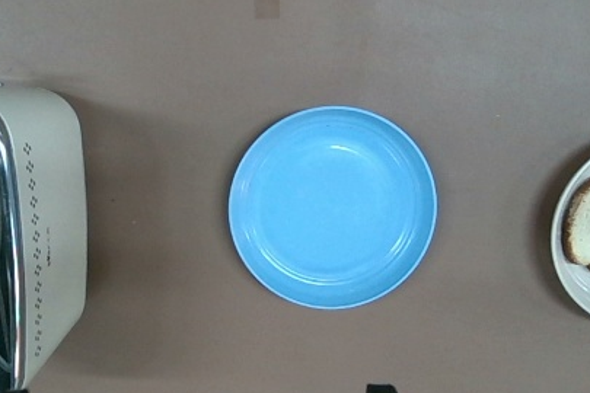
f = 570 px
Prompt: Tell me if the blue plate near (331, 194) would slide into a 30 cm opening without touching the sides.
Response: Yep.

